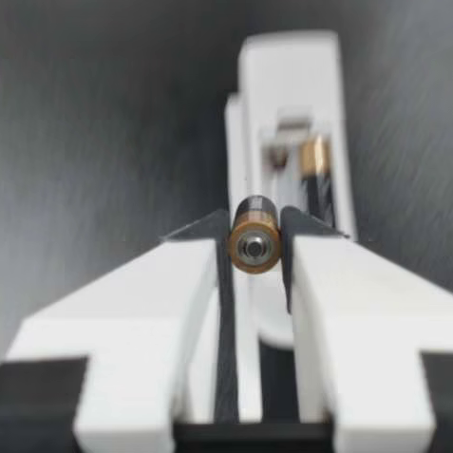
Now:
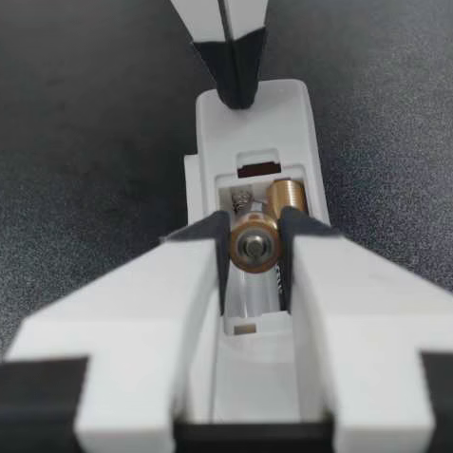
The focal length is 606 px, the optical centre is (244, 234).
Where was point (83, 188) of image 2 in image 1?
[138, 126]
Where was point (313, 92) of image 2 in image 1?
[344, 42]
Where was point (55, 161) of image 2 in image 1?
[112, 99]
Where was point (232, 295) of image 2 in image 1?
hidden
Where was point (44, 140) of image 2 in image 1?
[101, 77]
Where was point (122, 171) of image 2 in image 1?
[173, 111]
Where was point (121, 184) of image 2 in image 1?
[172, 124]
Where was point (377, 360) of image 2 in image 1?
on the gripper
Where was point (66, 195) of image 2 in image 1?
[124, 131]
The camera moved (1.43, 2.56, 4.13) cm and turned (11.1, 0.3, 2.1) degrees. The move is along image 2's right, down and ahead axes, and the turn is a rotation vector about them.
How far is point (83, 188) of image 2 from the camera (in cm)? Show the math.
Match in image 1: (138, 126)
Lens distortion: small
Without the rotation = (138, 126) rotated by (-11.1, -0.3, -2.1) degrees = (135, 248)
Parallax in y = 248 - 188 = 60 px
Pixels from centre = 248 - 234 = 14 px
Depth = (focal length * move down - pixels from centre * move ahead) / parallax = (606 * 2.56 - 14 * 4.13) / 60 = (1551.36 - 57.82) / 60 = 1493.54 / 60 = 24.9 cm
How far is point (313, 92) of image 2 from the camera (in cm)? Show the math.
Match in image 1: (344, 42)
Lens distortion: small
Without the rotation = (344, 42) rotated by (-11.1, -0.3, -2.1) degrees = (332, 162)
Parallax in y = 162 - 92 = 70 px
Pixels from centre = 162 - 234 = -72 px
Depth = (focal length * move down - pixels from centre * move ahead) / parallax = (606 * 2.56 - (-72) * 4.13) / 70 = (1551.36 - (-297.36)) / 70 = 1848.72 / 70 = 26.4 cm
